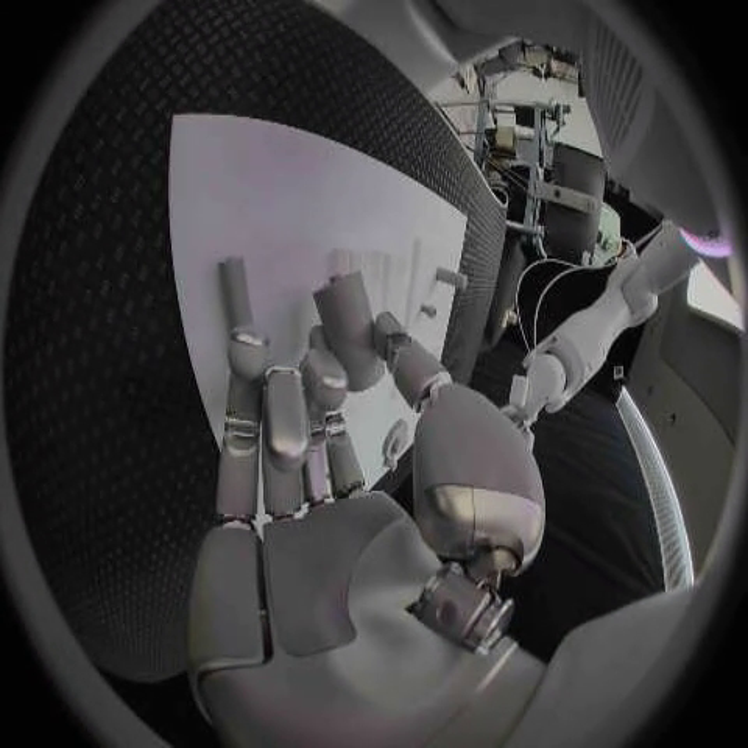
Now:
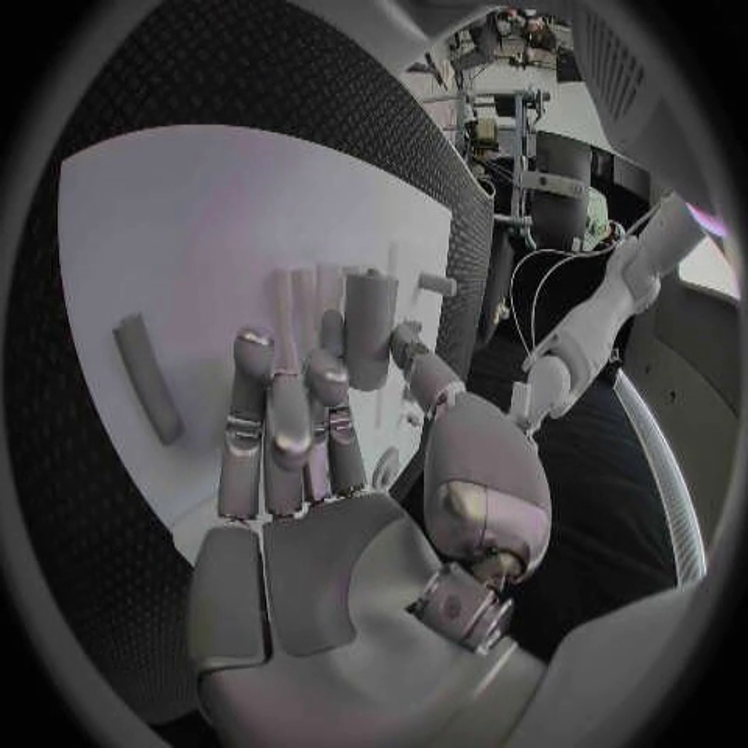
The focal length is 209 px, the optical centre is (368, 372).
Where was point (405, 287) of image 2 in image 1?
[425, 278]
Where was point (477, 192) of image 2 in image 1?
[491, 200]
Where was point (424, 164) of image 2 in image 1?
[446, 175]
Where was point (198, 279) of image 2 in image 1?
[280, 244]
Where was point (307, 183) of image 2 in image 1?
[361, 185]
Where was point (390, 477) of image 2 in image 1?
[399, 446]
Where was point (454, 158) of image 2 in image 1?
[472, 169]
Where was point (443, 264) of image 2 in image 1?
[457, 262]
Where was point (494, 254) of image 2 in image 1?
[506, 260]
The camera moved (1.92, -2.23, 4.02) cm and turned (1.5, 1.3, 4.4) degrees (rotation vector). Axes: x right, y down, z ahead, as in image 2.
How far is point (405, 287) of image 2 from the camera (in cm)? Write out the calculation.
In image 1: (425, 278)
Lens distortion: too large to triangulate
Estimated depth ≈ 21.6 cm
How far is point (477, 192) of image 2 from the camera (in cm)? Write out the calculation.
In image 1: (491, 200)
Lens distortion: too large to triangulate
Estimated depth ≈ 35.5 cm
